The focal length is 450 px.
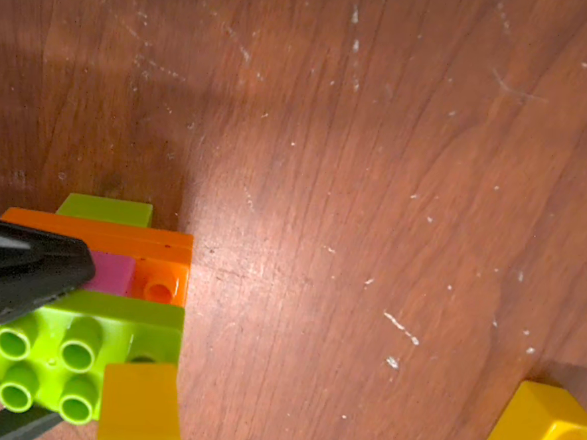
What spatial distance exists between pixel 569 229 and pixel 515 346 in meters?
0.045

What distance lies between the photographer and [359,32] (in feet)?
0.486

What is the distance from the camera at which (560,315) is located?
196mm

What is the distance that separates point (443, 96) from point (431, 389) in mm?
109

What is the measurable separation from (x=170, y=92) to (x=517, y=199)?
0.118m

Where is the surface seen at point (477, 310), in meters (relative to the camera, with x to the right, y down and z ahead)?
(0.061, 0.030, 0.192)

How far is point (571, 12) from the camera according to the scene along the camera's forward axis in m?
0.156

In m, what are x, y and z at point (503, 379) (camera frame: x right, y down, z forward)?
(0.074, 0.057, 0.206)

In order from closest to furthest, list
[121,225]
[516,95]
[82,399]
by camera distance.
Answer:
[82,399], [121,225], [516,95]

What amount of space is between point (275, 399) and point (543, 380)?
0.099m

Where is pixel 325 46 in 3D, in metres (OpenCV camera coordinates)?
(0.008, -0.050, 0.148)

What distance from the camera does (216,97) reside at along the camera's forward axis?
0.148 m

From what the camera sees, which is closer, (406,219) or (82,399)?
(82,399)

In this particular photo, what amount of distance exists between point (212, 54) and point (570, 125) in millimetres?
110

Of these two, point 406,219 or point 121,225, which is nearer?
point 121,225

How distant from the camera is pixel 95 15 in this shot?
0.433 ft

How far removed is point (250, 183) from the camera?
16.1 cm

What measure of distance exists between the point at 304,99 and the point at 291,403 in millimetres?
120

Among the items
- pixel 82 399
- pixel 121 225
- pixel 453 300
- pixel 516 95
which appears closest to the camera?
pixel 82 399

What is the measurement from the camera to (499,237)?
181mm

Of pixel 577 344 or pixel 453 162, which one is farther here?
pixel 577 344

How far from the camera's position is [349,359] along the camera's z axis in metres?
0.196

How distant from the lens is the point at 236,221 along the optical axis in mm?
166
